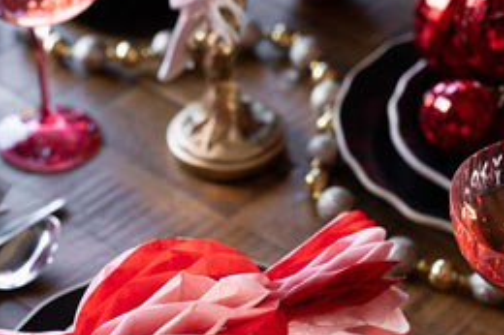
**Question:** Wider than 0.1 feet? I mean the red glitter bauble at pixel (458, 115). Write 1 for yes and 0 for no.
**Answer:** 1

